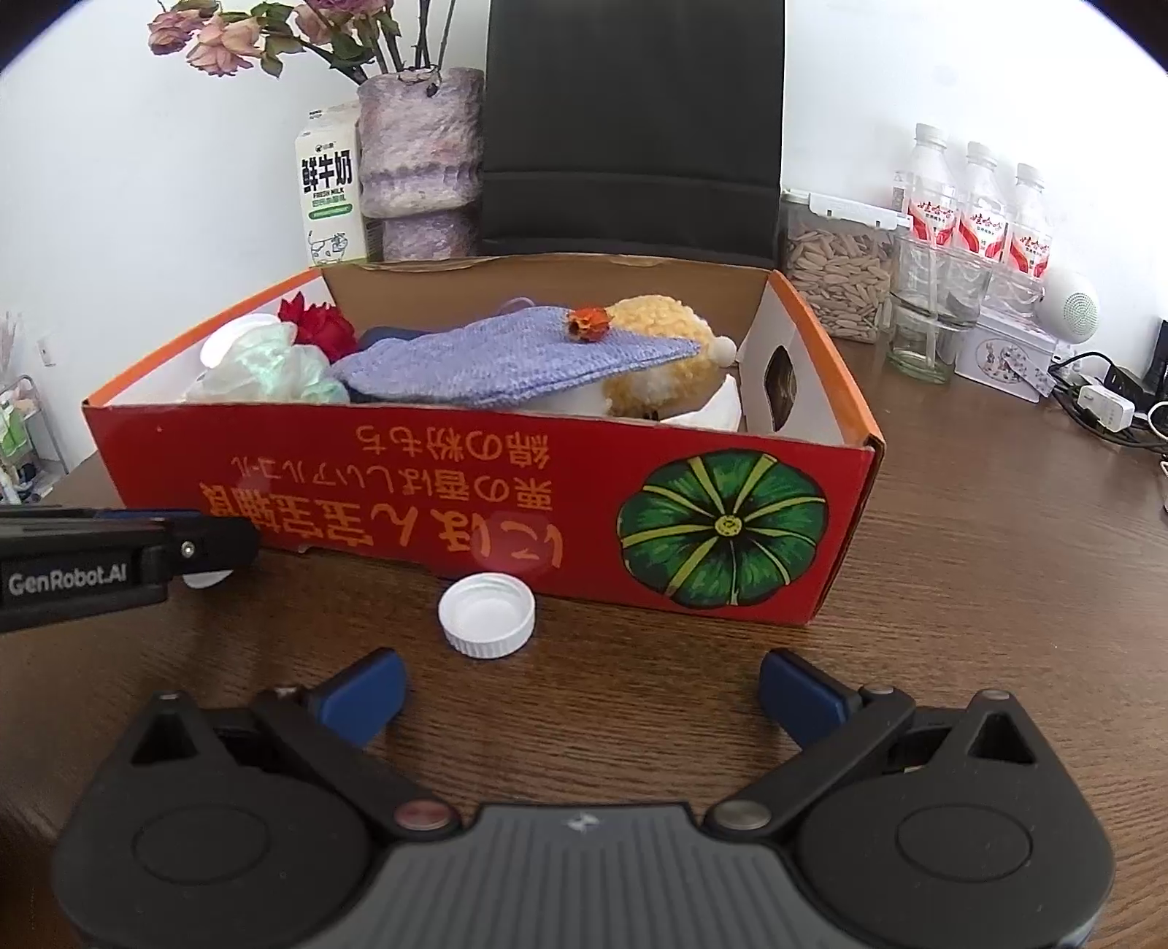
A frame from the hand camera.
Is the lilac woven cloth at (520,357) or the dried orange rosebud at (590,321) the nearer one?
Out of the lilac woven cloth at (520,357) and the dried orange rosebud at (590,321), closest to the camera is the lilac woven cloth.

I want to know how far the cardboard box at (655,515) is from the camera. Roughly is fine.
The distance from the camera to the cardboard box at (655,515) comes out to 0.15 metres.

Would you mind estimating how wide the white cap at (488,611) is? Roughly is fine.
The true width of the white cap at (488,611) is 0.03 metres.

